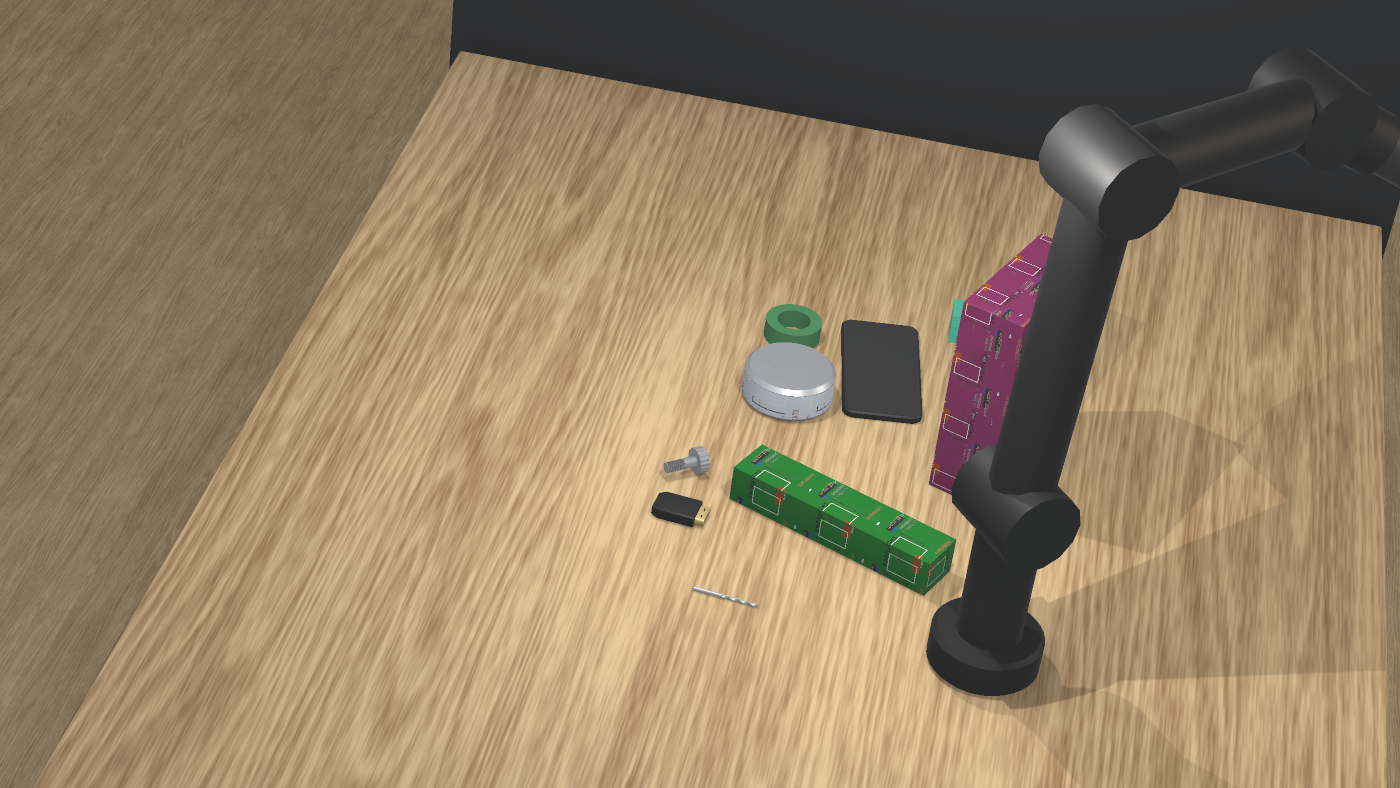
The actual distance between the can at 788,381 and the bolt at 692,461 is close to 14 cm.
The vector from the surface at 905,577 to the plug at 680,509 has a length of 20 cm.
The range from the camera to the plug at 680,509 is 242 cm.
Of the bolt at 692,461 and the surface at 663,105, the one in front from the camera's view is the bolt at 692,461.
The camera is separated from the can at 788,381 by 255 cm.
By my estimate, the surface at 905,577 is 238 cm from the camera.
The surface at 663,105 and the surface at 1016,307 sit about 74 cm from each other.
